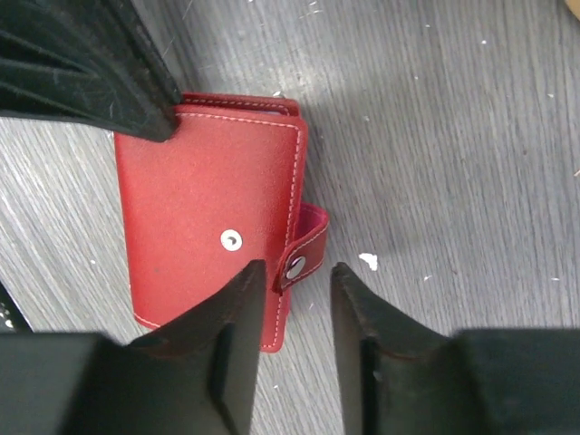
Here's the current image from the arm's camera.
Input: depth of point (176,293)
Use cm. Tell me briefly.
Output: That's 17.2 cm.
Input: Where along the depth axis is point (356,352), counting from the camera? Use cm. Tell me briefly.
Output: It's roughly 6.5 cm from the lens.
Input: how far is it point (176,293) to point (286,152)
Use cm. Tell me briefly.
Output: Roughly 8.1 cm.
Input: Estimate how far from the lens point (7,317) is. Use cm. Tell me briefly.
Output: Looks like 22.1 cm.
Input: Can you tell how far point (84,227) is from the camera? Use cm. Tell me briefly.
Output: Point (84,227) sits about 19.1 cm away.
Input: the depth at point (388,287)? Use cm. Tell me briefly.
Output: Looks like 18.1 cm.
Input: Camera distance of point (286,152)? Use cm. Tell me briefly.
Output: The depth is 14.1 cm.
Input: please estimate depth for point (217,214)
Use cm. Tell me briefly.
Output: 15.4 cm or so.
